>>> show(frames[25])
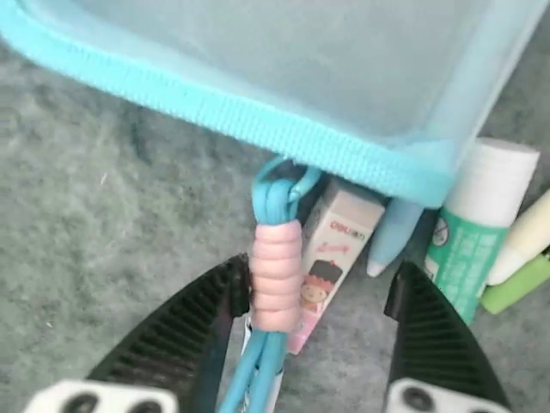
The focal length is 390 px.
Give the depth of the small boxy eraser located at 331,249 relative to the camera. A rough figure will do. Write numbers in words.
one hundred thirty millimetres
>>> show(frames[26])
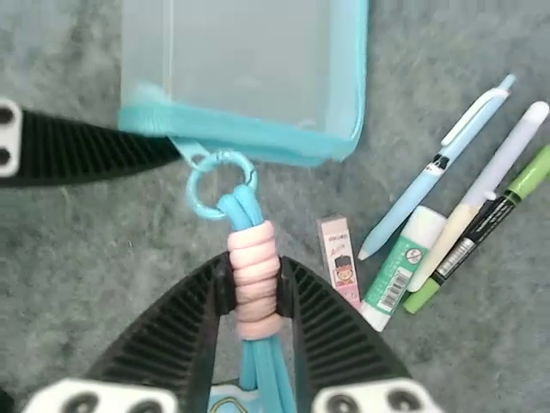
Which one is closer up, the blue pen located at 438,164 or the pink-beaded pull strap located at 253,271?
the pink-beaded pull strap
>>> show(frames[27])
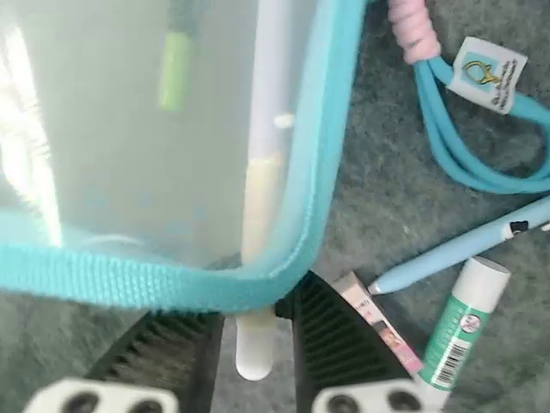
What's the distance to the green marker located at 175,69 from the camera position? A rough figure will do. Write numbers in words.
one hundred eighty-one millimetres
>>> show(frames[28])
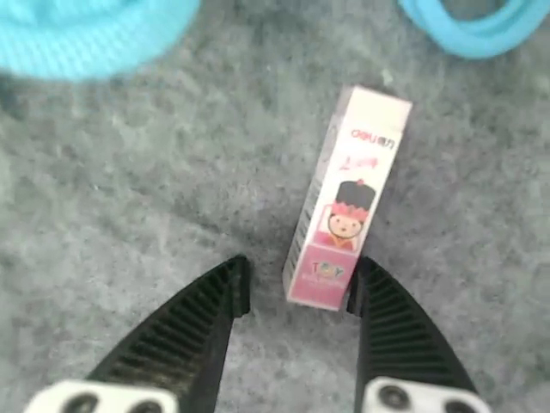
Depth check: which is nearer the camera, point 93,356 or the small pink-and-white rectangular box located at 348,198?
the small pink-and-white rectangular box located at 348,198
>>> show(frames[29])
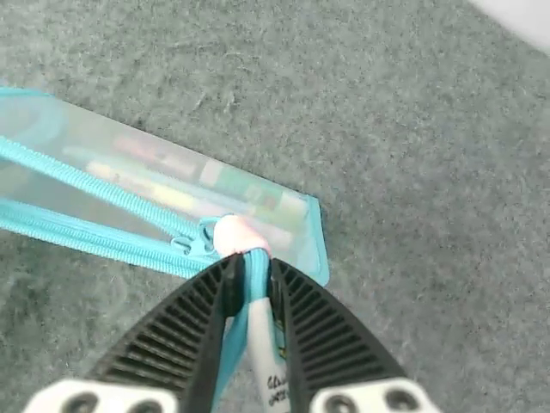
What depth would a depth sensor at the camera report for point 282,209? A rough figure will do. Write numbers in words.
three hundred two millimetres
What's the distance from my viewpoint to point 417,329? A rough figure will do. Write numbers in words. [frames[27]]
two hundred seventeen millimetres
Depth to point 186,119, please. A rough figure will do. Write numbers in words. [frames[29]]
three hundred seven millimetres
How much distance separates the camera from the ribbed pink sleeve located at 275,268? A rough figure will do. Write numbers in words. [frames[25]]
one hundred eighteen millimetres
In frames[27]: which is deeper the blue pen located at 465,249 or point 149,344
the blue pen located at 465,249
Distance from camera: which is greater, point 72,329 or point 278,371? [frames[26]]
point 72,329
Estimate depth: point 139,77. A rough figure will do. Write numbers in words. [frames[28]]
one hundred five millimetres
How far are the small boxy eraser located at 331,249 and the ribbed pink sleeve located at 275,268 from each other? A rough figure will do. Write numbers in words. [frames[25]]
twenty-three millimetres
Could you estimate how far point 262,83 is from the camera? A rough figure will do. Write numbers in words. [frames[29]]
three hundred twenty-three millimetres
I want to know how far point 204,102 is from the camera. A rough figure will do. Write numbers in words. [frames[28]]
one hundred eight millimetres
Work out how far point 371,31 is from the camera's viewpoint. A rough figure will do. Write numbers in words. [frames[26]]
two hundred fifty millimetres
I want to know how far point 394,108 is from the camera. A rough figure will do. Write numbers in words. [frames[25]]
one hundred thirty-two millimetres
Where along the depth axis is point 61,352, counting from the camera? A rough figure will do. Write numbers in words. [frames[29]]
two hundred sixty-nine millimetres
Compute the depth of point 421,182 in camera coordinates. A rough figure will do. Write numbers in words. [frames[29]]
three hundred thirty-five millimetres
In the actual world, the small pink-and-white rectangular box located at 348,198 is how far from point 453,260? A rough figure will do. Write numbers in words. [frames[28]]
forty-eight millimetres
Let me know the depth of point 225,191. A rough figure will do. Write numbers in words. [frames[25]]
one hundred thirty-nine millimetres
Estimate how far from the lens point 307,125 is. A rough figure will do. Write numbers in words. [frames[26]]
two hundred thirty-eight millimetres
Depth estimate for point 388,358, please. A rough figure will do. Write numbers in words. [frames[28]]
eighty-six millimetres
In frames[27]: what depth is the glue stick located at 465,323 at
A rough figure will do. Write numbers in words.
one hundred ninety-nine millimetres
